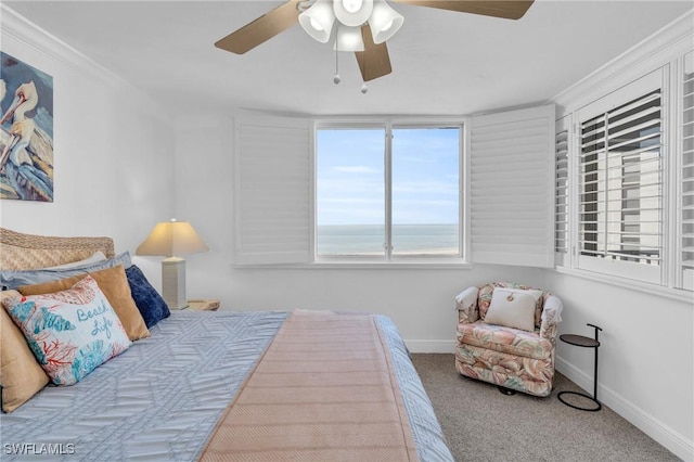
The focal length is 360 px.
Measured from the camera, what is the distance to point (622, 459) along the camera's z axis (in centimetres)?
207

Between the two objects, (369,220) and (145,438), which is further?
(369,220)

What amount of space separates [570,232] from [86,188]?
12.6ft

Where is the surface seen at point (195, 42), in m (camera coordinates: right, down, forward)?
(-0.94, -1.17, 2.23)

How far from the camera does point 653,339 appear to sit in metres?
2.31

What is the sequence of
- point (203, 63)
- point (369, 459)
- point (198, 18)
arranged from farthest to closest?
point (203, 63)
point (198, 18)
point (369, 459)

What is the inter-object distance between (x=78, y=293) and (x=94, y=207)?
128 cm

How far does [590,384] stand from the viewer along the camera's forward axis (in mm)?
2842

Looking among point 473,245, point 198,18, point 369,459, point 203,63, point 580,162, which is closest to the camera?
point 369,459

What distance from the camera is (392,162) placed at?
386 centimetres

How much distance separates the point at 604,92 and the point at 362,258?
8.30ft

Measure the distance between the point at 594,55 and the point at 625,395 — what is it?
2.34 m

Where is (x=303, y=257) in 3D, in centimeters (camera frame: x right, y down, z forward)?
(-45, 28, 372)

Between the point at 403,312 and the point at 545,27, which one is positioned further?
the point at 403,312

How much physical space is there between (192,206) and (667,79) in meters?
3.97

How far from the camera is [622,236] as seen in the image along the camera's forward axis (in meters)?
2.59

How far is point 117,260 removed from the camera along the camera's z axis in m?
2.28

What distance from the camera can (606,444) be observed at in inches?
86.9

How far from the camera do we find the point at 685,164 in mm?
2111

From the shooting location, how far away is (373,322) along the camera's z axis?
2178 mm

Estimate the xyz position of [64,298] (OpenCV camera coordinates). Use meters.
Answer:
(-1.22, 0.29, 1.54)

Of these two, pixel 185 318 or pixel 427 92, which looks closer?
pixel 185 318

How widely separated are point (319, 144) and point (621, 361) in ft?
10.6
